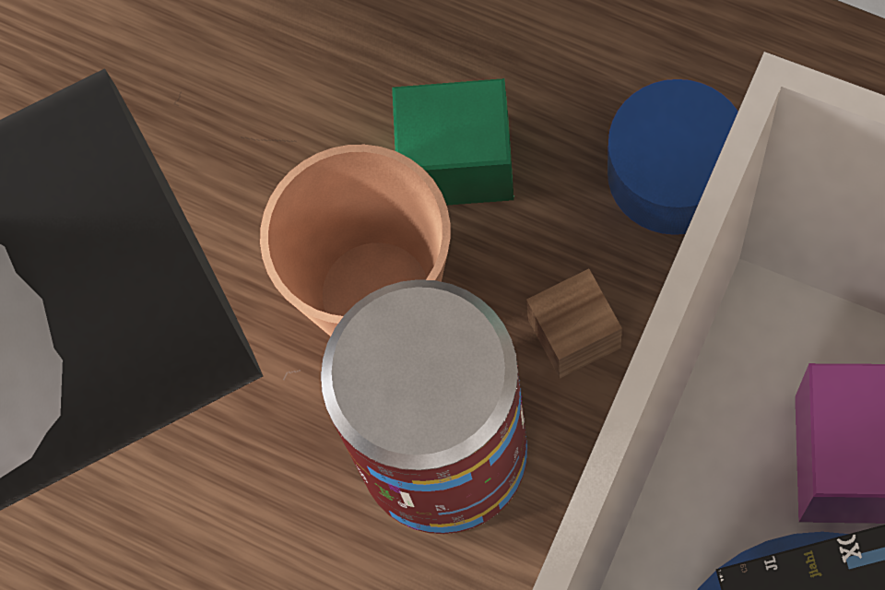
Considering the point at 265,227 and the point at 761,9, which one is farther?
the point at 761,9

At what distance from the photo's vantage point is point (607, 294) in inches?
29.62

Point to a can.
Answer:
(428, 404)

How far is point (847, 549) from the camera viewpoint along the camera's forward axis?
0.607 m

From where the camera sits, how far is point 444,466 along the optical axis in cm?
61.5

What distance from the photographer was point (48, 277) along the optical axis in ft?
1.524

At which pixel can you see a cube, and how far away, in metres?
[574, 323], 0.721 metres

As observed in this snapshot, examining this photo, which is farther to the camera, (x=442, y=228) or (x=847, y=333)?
(x=847, y=333)

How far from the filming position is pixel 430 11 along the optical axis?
31.38 inches

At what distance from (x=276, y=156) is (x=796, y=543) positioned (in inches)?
10.66

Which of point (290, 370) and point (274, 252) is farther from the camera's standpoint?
point (290, 370)

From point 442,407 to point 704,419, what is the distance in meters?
0.154

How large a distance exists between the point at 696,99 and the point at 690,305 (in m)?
0.182

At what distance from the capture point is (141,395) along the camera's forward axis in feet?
1.586

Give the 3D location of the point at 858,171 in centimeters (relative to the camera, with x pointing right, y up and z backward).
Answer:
(13.9, 4.1, -62.5)

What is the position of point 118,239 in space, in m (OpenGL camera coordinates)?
(-0.081, 0.014, -0.466)

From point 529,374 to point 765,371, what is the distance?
9.3cm

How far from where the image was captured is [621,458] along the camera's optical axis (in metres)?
0.558

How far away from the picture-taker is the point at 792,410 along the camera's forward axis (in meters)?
0.729
